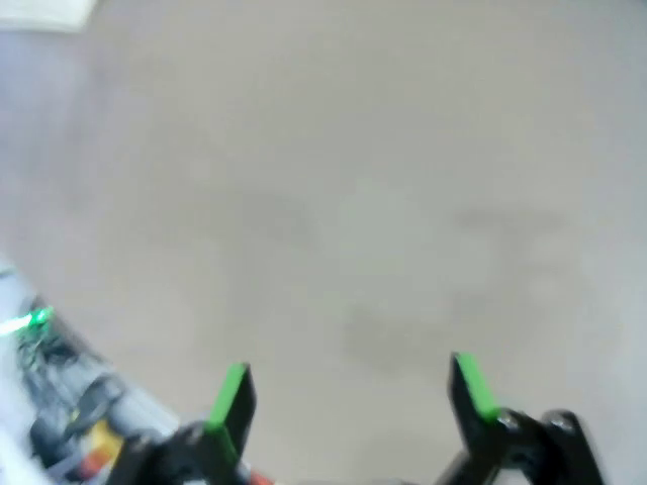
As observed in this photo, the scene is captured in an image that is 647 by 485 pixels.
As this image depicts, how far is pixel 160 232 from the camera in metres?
0.318

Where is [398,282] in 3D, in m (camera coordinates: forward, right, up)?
(0.264, 0.056, -0.023)

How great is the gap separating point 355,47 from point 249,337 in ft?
0.835

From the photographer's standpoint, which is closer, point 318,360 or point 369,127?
point 369,127

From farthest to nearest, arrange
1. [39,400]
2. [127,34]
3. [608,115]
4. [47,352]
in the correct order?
[39,400] > [47,352] > [127,34] > [608,115]

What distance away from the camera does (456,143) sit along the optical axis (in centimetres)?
24.2

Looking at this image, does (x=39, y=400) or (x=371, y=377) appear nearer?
(x=371, y=377)

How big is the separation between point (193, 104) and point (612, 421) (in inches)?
18.50

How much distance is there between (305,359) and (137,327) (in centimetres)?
18.7

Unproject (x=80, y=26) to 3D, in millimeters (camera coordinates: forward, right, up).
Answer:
(310, -294, 272)

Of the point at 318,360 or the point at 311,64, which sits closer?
the point at 311,64

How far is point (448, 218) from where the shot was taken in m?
0.249

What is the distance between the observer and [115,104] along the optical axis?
1.049ft

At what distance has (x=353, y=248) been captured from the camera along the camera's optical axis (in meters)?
0.270

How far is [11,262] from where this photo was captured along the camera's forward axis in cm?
41.5

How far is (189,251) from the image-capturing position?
311 mm

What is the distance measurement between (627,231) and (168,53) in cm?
43.2

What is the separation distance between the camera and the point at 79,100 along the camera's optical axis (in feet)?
1.103

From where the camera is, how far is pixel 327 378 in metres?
0.289

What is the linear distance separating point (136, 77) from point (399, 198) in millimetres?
287

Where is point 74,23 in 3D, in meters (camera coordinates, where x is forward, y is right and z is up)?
(0.301, -0.299, 0.273)

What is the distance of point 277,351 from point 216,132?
19.2cm

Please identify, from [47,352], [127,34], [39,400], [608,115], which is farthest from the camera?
[39,400]
